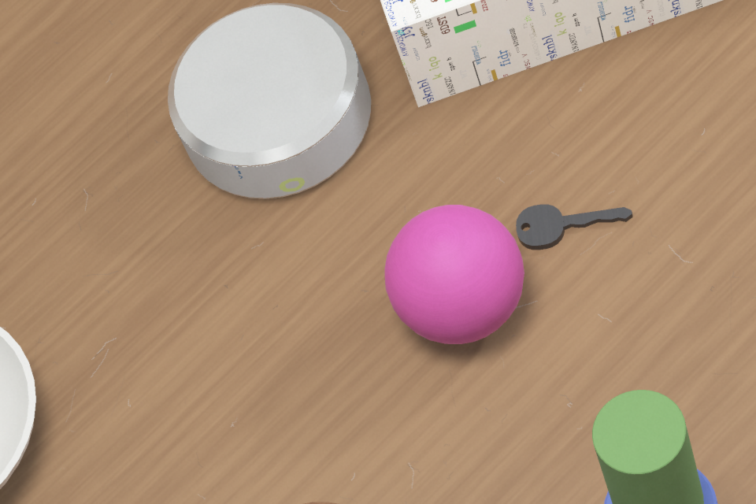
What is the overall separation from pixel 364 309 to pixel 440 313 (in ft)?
0.21

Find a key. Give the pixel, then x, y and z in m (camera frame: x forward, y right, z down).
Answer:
[556, 224], at (1.074, 0.075, -0.012)

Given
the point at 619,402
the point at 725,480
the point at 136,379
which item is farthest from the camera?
the point at 136,379

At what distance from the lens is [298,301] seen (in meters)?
1.09

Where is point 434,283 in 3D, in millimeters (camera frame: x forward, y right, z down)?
(1016, 22, 13)

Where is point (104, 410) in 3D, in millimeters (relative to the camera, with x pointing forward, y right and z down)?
(1079, -115, 67)

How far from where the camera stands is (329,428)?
1052mm

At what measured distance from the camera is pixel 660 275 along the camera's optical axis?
1055 mm

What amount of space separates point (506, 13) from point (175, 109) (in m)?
0.15

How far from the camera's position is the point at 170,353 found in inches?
42.78

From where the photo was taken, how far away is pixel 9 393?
3.546 ft

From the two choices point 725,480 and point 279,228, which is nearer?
point 725,480

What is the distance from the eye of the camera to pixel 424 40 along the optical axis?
1.09m

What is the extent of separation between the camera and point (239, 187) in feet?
3.64

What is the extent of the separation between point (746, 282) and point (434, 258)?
13.1 cm

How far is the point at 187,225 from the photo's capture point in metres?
1.12

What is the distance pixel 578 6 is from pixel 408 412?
0.19m

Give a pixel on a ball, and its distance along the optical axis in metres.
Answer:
(453, 274), 1.014 metres

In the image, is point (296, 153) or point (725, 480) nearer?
point (725, 480)
